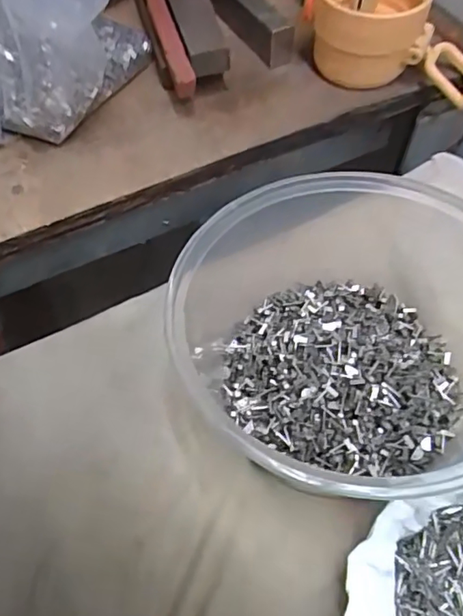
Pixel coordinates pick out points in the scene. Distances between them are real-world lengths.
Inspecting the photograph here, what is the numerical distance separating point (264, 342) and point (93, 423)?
92 mm

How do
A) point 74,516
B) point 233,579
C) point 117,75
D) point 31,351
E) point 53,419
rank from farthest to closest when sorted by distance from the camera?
point 117,75 → point 31,351 → point 53,419 → point 74,516 → point 233,579

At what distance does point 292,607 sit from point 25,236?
22.4 cm

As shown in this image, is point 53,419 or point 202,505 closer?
point 202,505

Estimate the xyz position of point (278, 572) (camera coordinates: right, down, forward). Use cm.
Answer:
(1.9, 10.6, 21.5)

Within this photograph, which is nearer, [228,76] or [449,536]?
[449,536]

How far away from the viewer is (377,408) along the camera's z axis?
0.772ft

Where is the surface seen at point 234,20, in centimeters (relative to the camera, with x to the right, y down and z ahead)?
(0.1, -18.7, 36.7)

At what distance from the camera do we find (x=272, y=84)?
355 millimetres

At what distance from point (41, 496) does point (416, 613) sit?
16.3 cm

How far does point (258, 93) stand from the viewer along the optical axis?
351 mm

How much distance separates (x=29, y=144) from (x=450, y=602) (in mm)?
321

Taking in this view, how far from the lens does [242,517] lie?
230 millimetres

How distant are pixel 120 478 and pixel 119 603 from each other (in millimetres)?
52

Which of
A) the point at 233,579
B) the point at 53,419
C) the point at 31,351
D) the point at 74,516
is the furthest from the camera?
the point at 31,351

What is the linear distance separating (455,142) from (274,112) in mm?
140

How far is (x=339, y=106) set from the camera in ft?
1.127

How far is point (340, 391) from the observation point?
238mm

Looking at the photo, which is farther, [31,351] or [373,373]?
[31,351]

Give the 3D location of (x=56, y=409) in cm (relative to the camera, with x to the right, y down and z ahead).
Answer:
(-8.8, 5.1, 26.8)

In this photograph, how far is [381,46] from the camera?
32.5cm

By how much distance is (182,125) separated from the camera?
1.101ft

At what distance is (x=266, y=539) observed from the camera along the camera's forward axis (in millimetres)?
224
